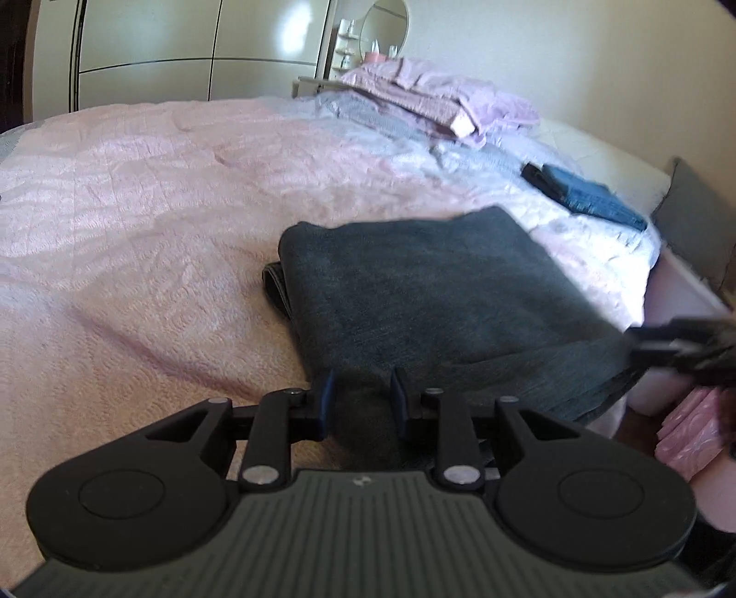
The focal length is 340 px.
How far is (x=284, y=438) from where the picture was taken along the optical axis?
7.9 cm

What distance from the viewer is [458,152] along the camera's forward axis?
88.2 cm

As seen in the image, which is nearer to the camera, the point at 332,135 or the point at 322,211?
the point at 322,211

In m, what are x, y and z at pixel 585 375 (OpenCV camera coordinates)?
(0.135, 0.043, 0.174)

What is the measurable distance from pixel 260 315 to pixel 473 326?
5.63 inches

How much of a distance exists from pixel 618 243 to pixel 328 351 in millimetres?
745

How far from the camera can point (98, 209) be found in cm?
33.4

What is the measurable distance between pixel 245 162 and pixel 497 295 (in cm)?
47.9

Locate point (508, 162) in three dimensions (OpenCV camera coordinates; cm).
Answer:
(45.5, -44.8, 94.6)

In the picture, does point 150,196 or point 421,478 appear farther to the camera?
point 150,196

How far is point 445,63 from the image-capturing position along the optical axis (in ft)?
4.803

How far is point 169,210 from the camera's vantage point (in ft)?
1.165

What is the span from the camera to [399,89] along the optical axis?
1.101 metres

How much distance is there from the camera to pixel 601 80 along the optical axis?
97.0cm

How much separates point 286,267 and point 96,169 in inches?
19.40

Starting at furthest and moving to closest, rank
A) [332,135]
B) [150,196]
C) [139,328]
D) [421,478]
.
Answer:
[332,135]
[150,196]
[139,328]
[421,478]

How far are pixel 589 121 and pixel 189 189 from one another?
1.535 metres

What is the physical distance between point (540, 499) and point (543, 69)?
5.739 feet

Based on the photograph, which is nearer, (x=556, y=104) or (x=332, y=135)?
(x=332, y=135)

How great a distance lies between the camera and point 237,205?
39.1 cm

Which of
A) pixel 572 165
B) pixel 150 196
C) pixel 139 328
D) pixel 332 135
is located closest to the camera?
pixel 139 328

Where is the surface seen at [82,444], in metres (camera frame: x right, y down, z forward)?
(-0.148, 0.073, 0.124)

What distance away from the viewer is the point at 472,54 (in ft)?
4.413
